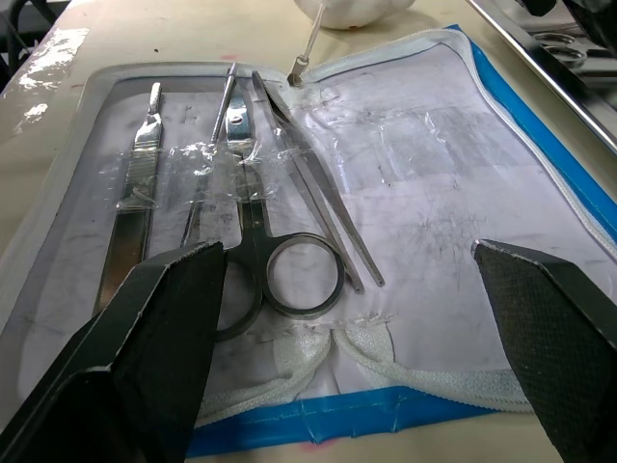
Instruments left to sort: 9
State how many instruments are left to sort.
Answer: There are 9 instruments left to sort.
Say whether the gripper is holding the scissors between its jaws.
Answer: No, the scissors are lying in the open case.
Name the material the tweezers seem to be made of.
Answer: Shiny metal, likely steel
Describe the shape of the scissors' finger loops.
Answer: Round rings
Would you say the scalpel handle at (130, 222) is behind point (327, 383), depth-wise, from the camera's view?
Answer: yes
